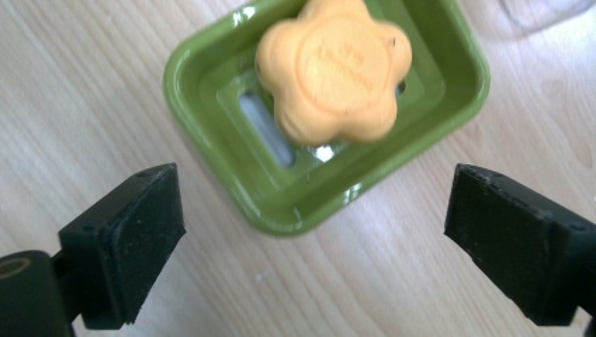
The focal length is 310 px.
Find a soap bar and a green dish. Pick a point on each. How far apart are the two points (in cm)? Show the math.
Soap bar: pixel (333, 55), depth ≈ 11.4 cm
Green dish: pixel (286, 198), depth ≈ 15.1 cm
Gap across the image ≈ 6.1 cm
Depth gap = 15.1 − 11.4 = 3.7 cm
Straight-line distance = √(gap across the image² + depth gap²) = √(6.1² + 3.7²) = 7.1 cm
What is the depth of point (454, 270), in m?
0.18
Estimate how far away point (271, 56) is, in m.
0.11
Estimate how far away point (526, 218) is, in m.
0.07
